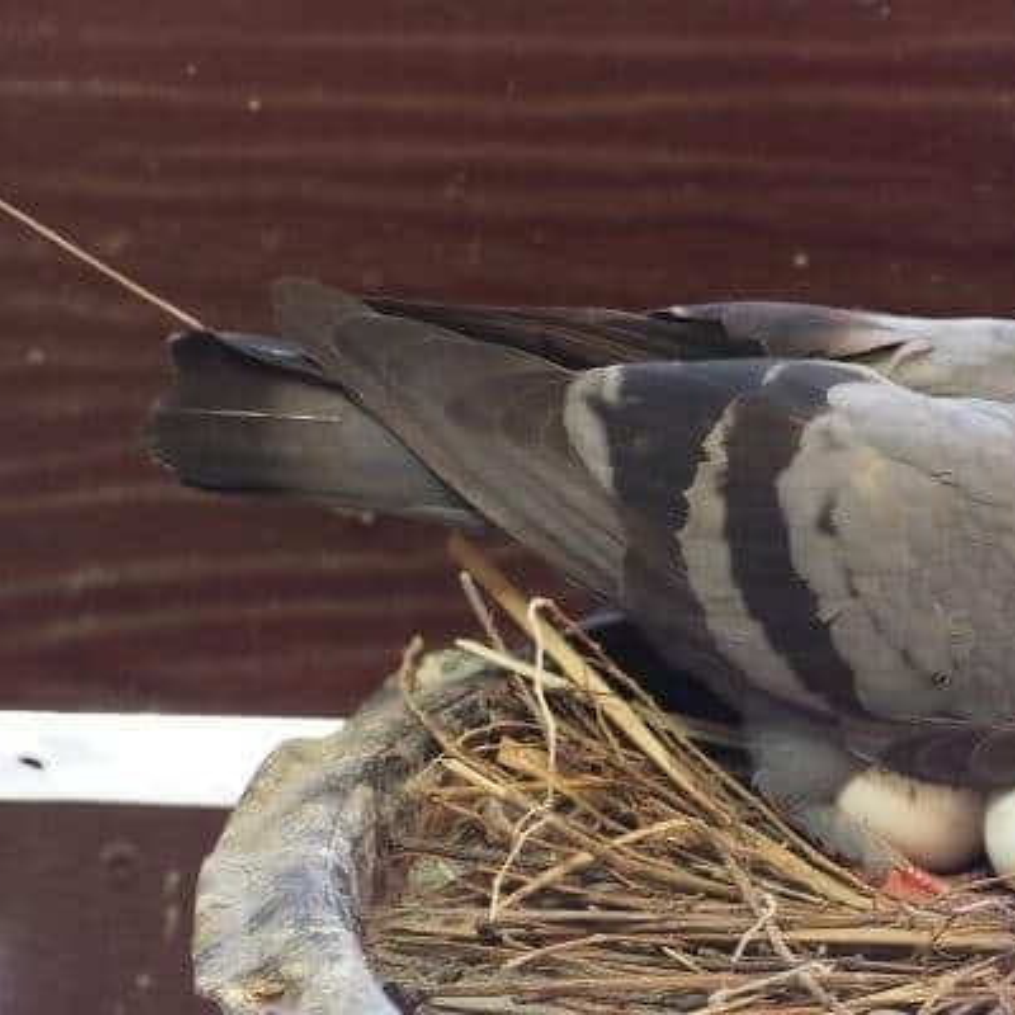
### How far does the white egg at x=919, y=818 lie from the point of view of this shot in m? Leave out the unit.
0.68

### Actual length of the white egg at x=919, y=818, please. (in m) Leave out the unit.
0.04

